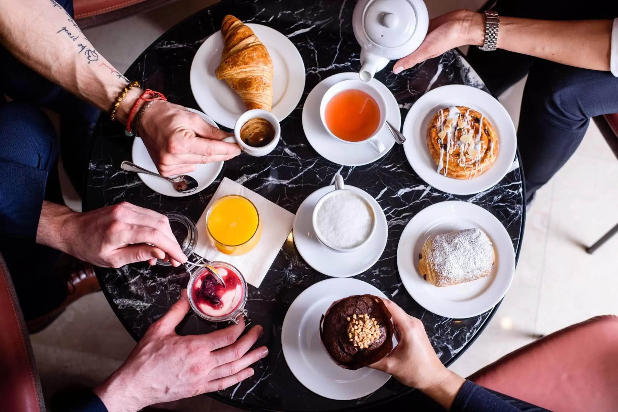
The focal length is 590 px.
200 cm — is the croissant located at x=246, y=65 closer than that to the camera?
yes

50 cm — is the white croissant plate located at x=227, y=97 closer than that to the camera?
no

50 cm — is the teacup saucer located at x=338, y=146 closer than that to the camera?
no

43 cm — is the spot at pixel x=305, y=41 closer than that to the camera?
no

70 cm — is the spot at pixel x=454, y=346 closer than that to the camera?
no

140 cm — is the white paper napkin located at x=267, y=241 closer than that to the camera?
yes

